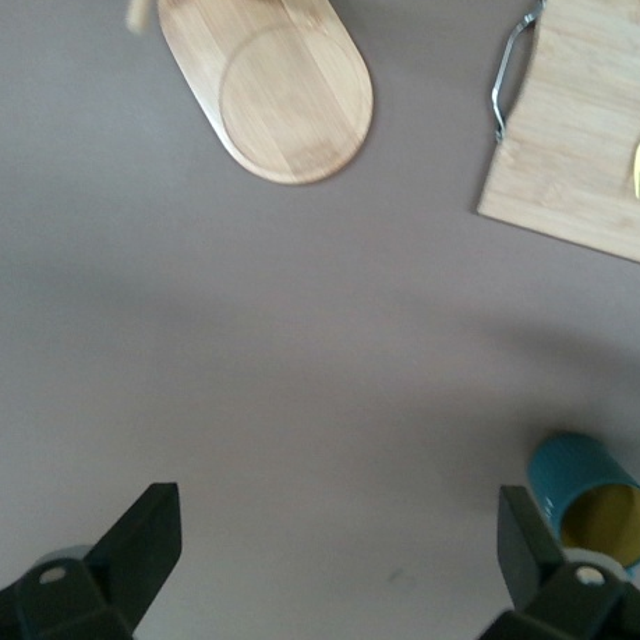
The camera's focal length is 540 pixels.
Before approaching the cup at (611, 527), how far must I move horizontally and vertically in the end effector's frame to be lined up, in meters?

right 0.215, then down 0.150

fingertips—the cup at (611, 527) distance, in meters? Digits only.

0.388

